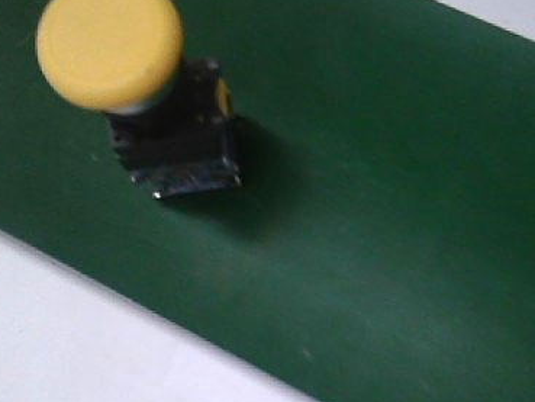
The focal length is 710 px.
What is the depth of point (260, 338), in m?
0.243
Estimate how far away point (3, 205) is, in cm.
26.1
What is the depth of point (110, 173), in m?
0.261
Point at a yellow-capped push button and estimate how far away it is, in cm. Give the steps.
Location: (109, 32)
Endpoints: (36, 41), (181, 41)
Span in the image = 181 - 36 = 145 px
Real span ≈ 3.9 cm
Distance = focal length × real span / span in the image = 710 × 3.9 / 145 = 19.1 cm
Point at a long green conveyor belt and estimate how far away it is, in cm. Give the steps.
Location: (486, 244)
Endpoints: (319, 398), (475, 21)
Span in the image = √((475 - 319)² + (398 - 21)²) = 408 px
Real span ≈ 14.9 cm
Distance = focal length × real span / span in the image = 710 × 14.9 / 408 = 25.9 cm
